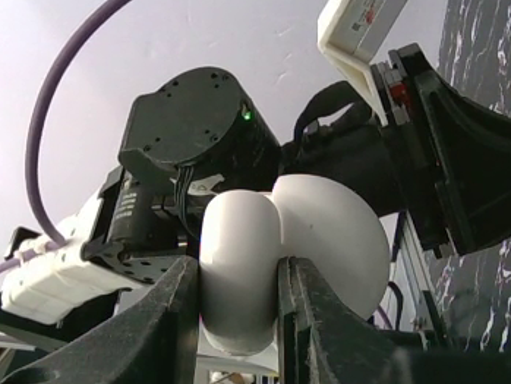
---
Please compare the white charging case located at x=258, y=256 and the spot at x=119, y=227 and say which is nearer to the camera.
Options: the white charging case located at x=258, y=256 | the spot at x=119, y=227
the white charging case located at x=258, y=256

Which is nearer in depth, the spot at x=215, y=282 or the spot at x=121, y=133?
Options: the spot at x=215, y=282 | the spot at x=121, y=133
the spot at x=215, y=282

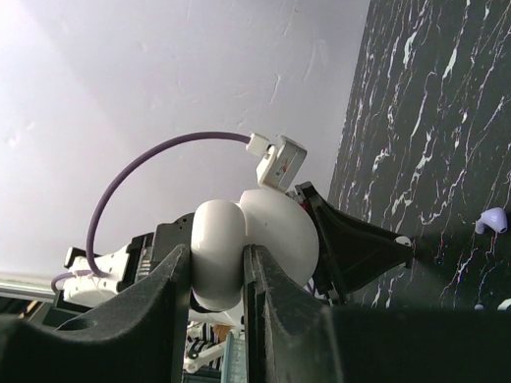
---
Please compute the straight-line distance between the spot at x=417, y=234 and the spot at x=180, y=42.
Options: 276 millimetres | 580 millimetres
580 millimetres

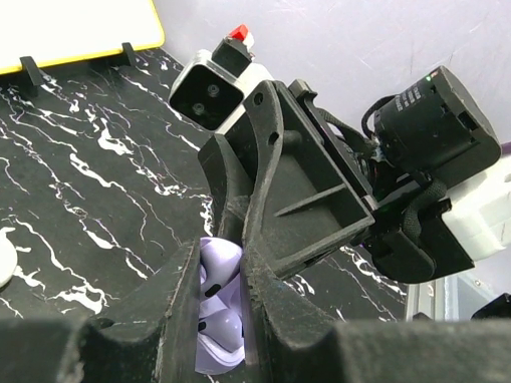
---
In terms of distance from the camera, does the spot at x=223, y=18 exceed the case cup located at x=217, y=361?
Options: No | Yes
Yes

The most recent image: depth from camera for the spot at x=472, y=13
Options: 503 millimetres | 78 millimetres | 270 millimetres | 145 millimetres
503 millimetres

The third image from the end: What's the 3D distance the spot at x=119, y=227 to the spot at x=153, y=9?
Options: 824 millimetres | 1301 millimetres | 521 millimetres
521 millimetres

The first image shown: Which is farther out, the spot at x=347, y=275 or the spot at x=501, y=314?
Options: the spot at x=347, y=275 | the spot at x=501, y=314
the spot at x=501, y=314

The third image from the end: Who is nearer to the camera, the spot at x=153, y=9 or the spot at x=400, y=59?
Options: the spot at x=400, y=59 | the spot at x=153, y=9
the spot at x=400, y=59

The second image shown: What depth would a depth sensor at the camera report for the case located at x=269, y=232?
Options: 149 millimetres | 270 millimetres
149 millimetres

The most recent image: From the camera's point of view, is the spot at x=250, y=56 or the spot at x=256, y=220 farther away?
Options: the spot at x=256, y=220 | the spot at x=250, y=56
the spot at x=250, y=56

